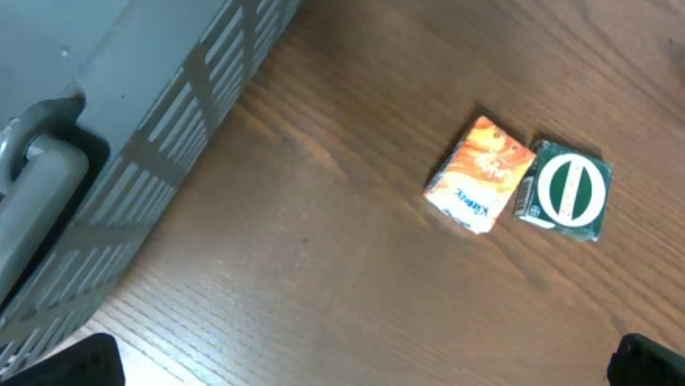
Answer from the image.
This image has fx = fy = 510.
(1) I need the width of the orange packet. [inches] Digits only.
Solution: 2.1
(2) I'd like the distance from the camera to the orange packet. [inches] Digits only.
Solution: 14.6
